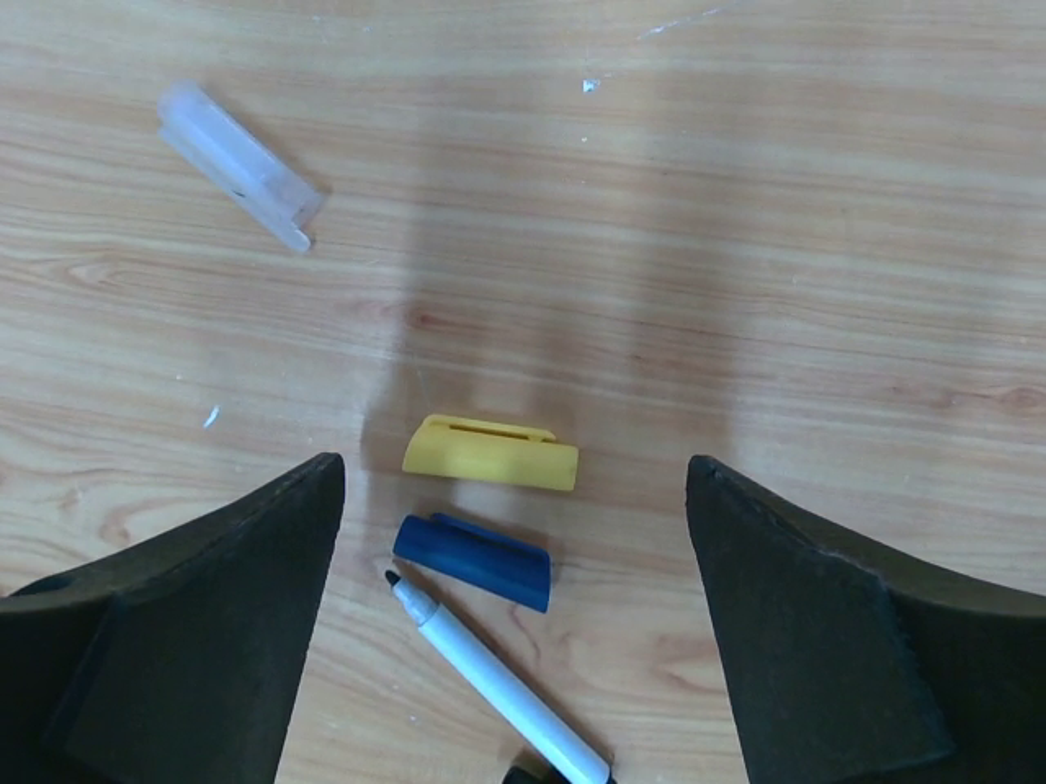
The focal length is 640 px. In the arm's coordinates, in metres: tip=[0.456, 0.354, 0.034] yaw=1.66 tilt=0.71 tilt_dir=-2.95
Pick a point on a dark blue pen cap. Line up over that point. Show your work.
Dark blue pen cap: pixel (499, 564)
Spot straight below the gripper: (493, 465)
Offset right in the picture ≈ 0.002 m
Offset up in the picture ≈ -0.026 m
Picture right, in the arm's axes = (cos(yaw), sin(yaw)) = (cos(1.66), sin(1.66)) = (-0.089, 0.996)
Picture up, in the arm's axes = (-sin(yaw), cos(yaw)) = (-0.996, -0.089)
Move = offset right · picture right + offset up · picture up = 0.002 · (-0.089, 0.996) + (-0.026) · (-0.996, -0.089) = (0.026, 0.004) m
New position = tip + move = (0.456, 0.354) + (0.026, 0.004) = (0.482, 0.358) m
Length of the move = √(0.026² + 0.004²) = 0.026 m
Lined up already (within 0.02 m)? 0.026 ≥ 0.02, so no
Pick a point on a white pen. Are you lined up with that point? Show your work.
White pen: pixel (469, 657)
Spot straight below the gripper: (493, 465)
Offset right in the picture ≈ -0.007 m
Offset up in the picture ≈ -0.054 m
Picture right, in the arm's axes = (cos(yaw), sin(yaw)) = (cos(1.66), sin(1.66)) = (-0.089, 0.996)
Picture up, in the arm's axes = (-sin(yaw), cos(yaw)) = (-0.996, -0.089)
Move = offset right · picture right + offset up · picture up = -0.007 · (-0.089, 0.996) + (-0.054) · (-0.996, -0.089) = (0.054, -0.002) m
New position = tip + move = (0.456, 0.354) + (0.054, -0.002) = (0.510, 0.352) m
Length of the move = √(0.054² + (-0.002)²) = 0.054 m
Lined up (within 0.02 m)? 0.054 ≥ 0.02, so no
